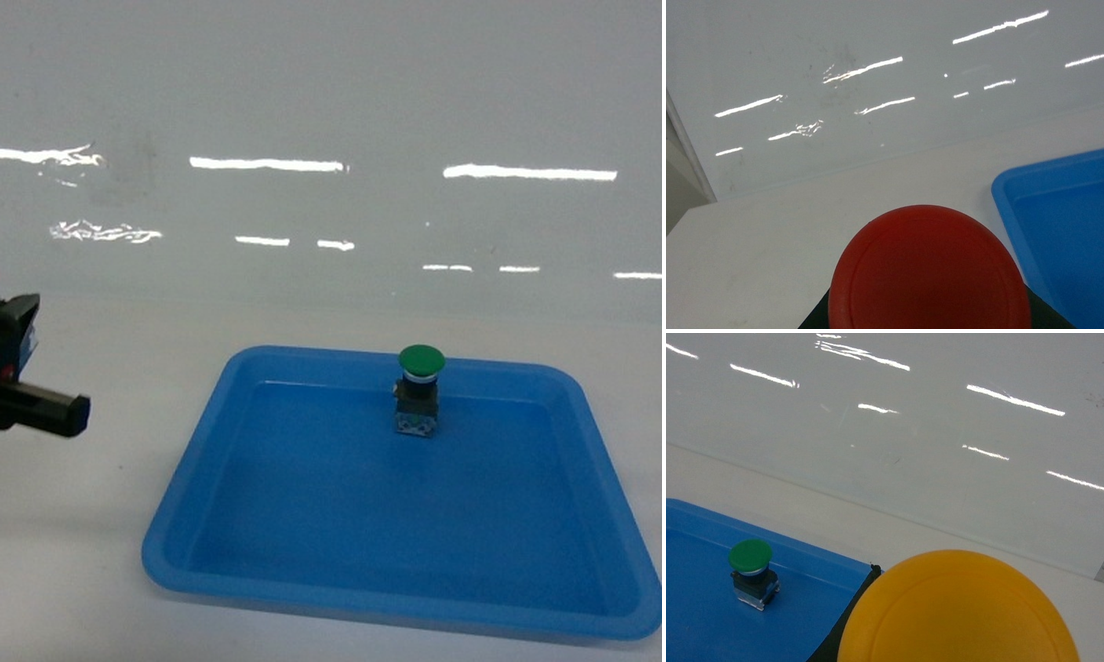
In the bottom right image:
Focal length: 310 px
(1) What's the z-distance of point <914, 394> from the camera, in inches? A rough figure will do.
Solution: 17 in
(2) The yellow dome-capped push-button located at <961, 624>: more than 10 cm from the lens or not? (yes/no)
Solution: no
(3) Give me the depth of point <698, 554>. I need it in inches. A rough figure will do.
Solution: 14 in
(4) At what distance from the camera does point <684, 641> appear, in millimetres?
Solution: 291 mm
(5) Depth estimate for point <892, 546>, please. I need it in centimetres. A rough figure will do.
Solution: 43 cm
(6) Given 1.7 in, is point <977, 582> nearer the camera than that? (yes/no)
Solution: no
